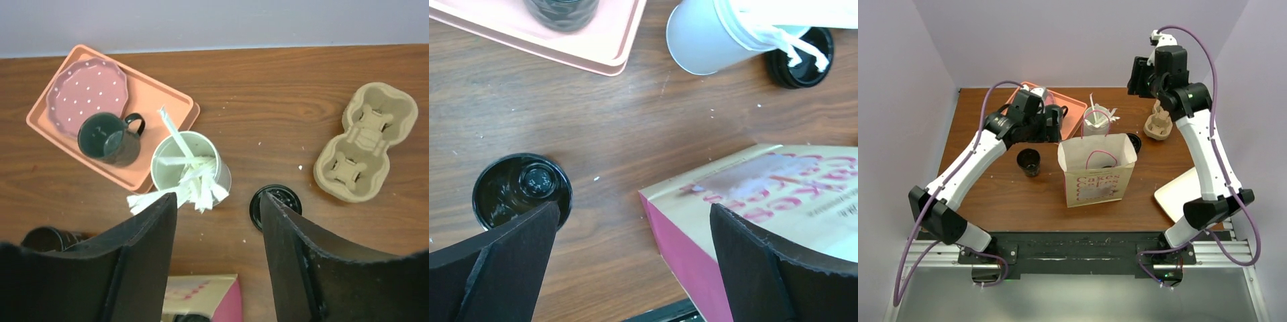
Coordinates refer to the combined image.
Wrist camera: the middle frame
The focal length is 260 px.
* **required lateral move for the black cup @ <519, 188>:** Left
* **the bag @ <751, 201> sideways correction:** Right 9 centimeters
